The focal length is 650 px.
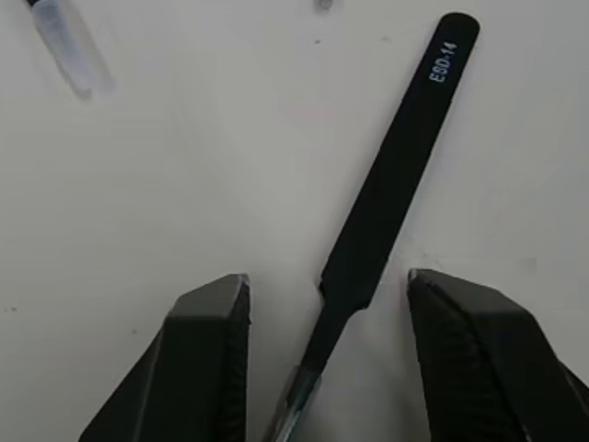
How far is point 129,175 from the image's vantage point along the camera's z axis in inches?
4.27

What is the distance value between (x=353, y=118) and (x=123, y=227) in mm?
45

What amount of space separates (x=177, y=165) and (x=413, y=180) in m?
0.04

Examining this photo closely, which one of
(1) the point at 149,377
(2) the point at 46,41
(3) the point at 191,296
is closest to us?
(1) the point at 149,377

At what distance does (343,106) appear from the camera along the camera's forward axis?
0.12 metres

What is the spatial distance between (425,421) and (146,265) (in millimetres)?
49

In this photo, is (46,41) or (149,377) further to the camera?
(46,41)

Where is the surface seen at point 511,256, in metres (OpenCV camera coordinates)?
(0.035, 0.006, 0.105)

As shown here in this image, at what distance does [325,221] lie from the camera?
0.352 ft

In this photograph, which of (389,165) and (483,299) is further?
(389,165)

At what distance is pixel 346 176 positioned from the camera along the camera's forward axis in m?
0.11

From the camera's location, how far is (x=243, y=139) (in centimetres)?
11.3

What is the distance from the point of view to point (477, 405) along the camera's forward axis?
0.237 feet

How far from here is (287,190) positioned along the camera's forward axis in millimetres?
109

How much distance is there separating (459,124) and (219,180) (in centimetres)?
4.4

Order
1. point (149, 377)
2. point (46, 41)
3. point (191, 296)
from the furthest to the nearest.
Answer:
point (46, 41) > point (191, 296) > point (149, 377)

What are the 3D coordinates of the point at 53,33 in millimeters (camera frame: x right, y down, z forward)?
(-47, -36, 123)

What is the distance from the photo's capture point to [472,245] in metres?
0.11

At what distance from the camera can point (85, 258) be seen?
0.10m

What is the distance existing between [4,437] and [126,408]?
0.03 metres

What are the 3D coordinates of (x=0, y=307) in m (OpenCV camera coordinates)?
(-0.046, 0.013, 0.098)

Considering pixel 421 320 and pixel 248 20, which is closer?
pixel 421 320
